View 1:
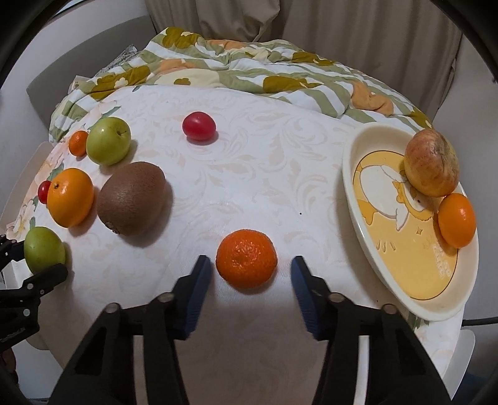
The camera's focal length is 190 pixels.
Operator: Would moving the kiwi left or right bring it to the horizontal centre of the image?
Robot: Right
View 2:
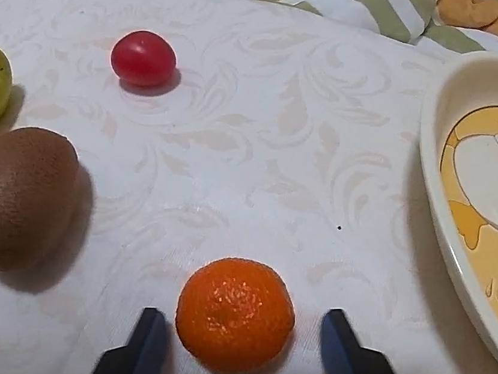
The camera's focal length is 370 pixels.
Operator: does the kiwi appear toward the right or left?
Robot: Left
